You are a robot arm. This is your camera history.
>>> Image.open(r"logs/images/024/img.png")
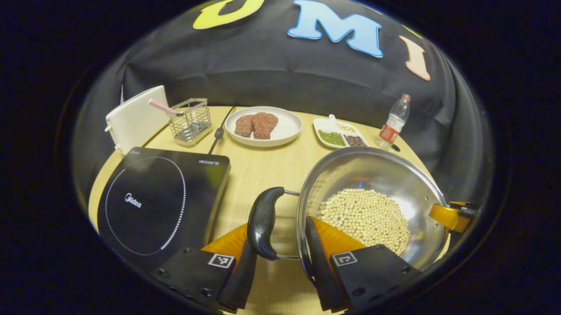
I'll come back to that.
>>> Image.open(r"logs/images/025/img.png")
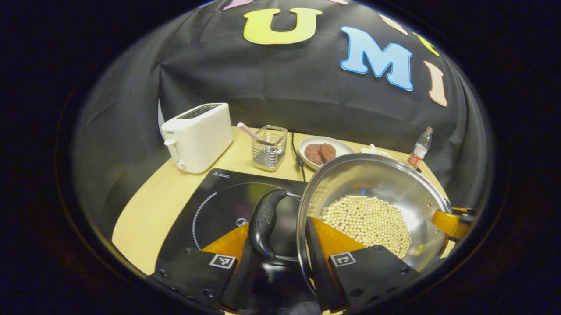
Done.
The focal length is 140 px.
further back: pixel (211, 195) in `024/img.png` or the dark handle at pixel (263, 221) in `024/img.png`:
pixel (211, 195) in `024/img.png`
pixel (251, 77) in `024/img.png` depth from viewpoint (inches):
16.3
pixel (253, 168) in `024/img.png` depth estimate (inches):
10.9
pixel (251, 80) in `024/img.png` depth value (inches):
16.7
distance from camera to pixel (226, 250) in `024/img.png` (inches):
3.0
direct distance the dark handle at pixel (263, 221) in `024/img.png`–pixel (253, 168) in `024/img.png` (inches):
7.2
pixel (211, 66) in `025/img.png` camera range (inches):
17.0
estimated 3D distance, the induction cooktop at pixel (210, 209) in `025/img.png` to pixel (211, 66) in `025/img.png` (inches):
25.4
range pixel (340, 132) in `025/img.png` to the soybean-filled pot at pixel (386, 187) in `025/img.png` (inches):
16.5
